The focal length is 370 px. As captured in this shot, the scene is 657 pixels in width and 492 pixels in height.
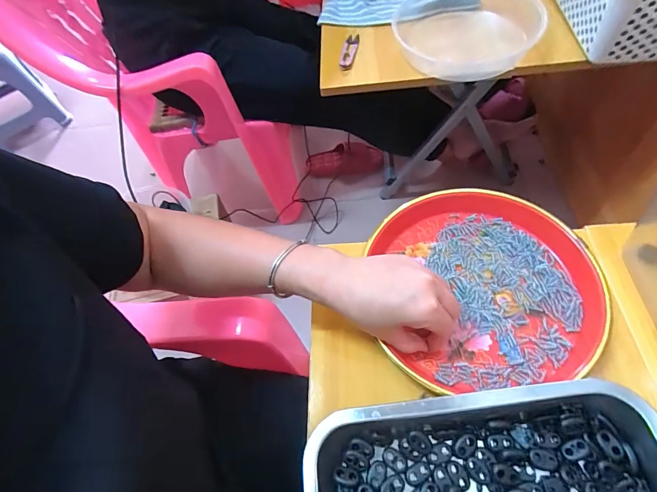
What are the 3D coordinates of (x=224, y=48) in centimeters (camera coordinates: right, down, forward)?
(-24.4, -46.5, 87.0)

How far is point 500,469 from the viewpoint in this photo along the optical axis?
28.8cm

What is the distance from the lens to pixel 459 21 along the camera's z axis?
0.710 metres

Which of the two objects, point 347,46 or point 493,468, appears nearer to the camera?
point 493,468

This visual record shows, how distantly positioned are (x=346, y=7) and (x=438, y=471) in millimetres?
842

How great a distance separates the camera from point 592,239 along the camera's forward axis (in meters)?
0.389

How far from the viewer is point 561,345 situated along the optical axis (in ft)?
1.116

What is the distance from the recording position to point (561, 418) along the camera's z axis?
29.8cm

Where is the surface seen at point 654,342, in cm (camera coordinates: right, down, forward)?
(30.2, 9.0, 34.3)

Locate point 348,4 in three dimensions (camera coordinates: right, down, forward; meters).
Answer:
(0.043, -0.513, 0.785)

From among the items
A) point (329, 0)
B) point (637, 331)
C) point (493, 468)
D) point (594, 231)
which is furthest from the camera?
point (329, 0)

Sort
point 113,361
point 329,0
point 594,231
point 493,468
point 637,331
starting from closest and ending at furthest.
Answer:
point 113,361 < point 493,468 < point 637,331 < point 594,231 < point 329,0

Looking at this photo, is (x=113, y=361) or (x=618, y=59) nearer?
(x=113, y=361)

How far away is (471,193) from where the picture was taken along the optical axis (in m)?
0.417

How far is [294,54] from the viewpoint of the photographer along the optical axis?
0.909m

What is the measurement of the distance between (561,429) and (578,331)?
0.096 metres

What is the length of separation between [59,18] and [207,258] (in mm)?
1154

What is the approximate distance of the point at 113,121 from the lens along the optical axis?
2.439 metres

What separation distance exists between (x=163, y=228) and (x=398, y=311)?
0.230 m

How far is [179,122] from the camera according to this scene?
968 millimetres

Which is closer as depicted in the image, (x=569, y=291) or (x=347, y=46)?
(x=569, y=291)

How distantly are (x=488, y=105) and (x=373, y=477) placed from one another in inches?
46.84

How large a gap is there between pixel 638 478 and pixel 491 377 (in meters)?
0.118
